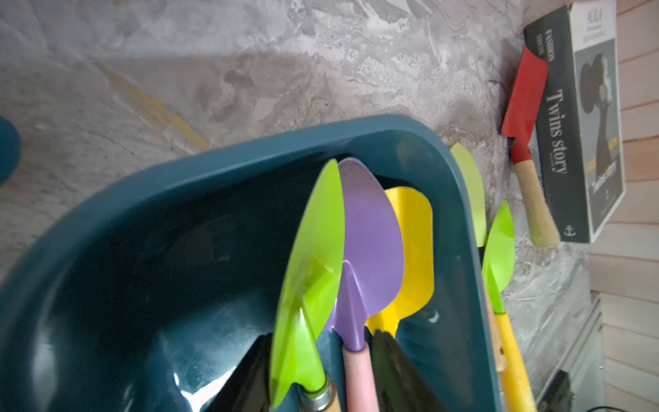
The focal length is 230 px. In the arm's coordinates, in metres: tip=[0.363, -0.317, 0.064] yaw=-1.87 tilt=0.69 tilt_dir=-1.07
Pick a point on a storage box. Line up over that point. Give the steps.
Storage box: at (570, 37)
Spot straight below the gripper: (283, 302)
Offset right in the image ≈ 0.315 m
Offset up in the image ≈ 0.230 m
Image right, in the arm's axes = (cos(yaw), sin(yaw)) = (cos(-1.87), sin(-1.87)) = (-0.295, -0.956)
Image up, in the arm's axes = (-sin(yaw), cos(yaw)) = (0.956, -0.295)
Move = offset right · image right + offset up · image up = 0.315 · (-0.295, -0.956) + 0.230 · (0.956, -0.295) = (0.127, -0.369) m
Target = tip + move = (0.363, -0.317) + (0.127, -0.369) = (0.490, -0.686) m
Length of the move = √(0.127² + (-0.369)²) = 0.390 m
Already lined up (within 0.02 m)? 0.390 ≥ 0.02, so no
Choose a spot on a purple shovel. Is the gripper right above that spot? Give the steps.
Purple shovel: at (374, 256)
Spot straight below the gripper: (283, 302)
Offset right in the image ≈ 0.038 m
Offset up in the image ≈ 0.027 m
Image right, in the arm's axes = (cos(yaw), sin(yaw)) = (cos(-1.87), sin(-1.87)) = (-0.295, -0.956)
Image up, in the arm's axes = (-sin(yaw), cos(yaw)) = (0.956, -0.295)
Move = offset right · image right + offset up · image up = 0.038 · (-0.295, -0.956) + 0.027 · (0.956, -0.295) = (0.015, -0.044) m
Target = tip + move = (0.363, -0.317) + (0.015, -0.044) = (0.378, -0.361) m
Length of the move = √(0.015² + (-0.044)²) = 0.046 m
Lined up (within 0.02 m)? 0.046 ≥ 0.02, so no
